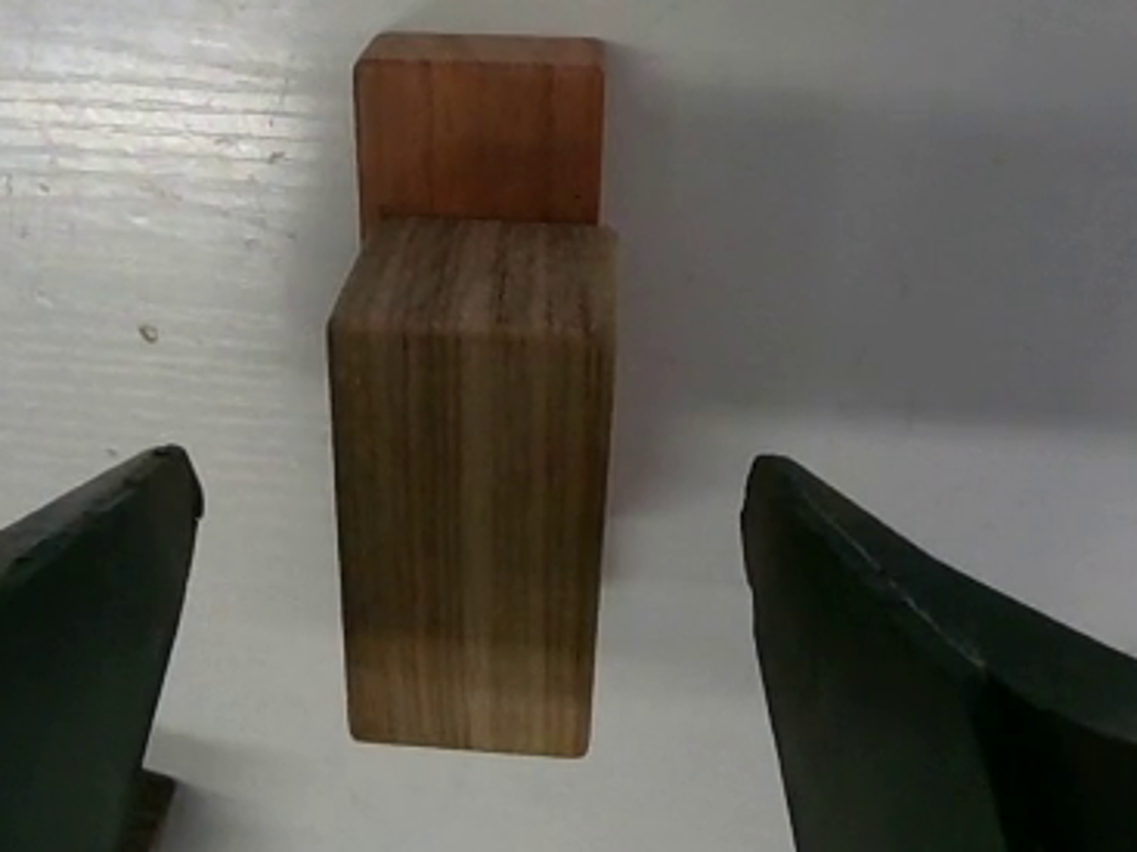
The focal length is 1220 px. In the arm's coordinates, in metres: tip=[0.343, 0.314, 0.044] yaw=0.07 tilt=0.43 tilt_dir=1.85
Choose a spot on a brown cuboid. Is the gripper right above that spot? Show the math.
Brown cuboid: pixel (472, 323)
Going straight down, the gripper lands at: (464, 482)
Error right in the picture ≈ 0.003 m
Error up in the picture ≈ 0.028 m
Picture right, in the arm's axes = (cos(yaw), sin(yaw)) = (cos(0.07), sin(0.07)) = (0.998, 0.070)
Picture up, in the arm's axes = (-sin(yaw), cos(yaw)) = (-0.070, 0.998)
Move = error right * picture right + error up * picture up = 0.003 * (0.998, 0.070) + 0.028 * (-0.070, 0.998) = (0.001, 0.028) m
Goal = tip + move = (0.343, 0.314) + (0.001, 0.028) = (0.344, 0.342) m
Length of the move = sqrt(0.001^2 + 0.028^2) = 0.028 m
Lined up (within 0.02 m)? 0.028 >= 0.02, so no
